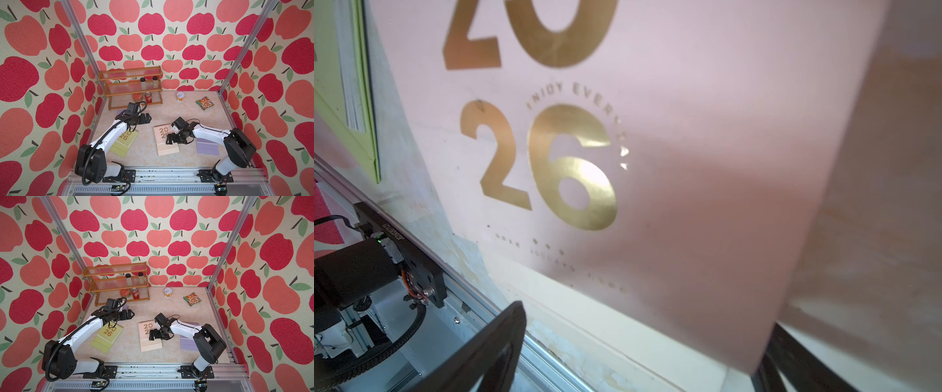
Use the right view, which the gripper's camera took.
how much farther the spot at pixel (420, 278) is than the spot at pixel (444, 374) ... 21.4 cm
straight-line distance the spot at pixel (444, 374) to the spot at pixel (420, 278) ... 30.5 cm
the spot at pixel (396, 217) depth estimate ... 27.7 cm
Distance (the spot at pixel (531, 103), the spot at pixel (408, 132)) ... 20.2 cm
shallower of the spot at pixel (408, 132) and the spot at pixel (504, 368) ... the spot at pixel (504, 368)
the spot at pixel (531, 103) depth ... 7.2 cm
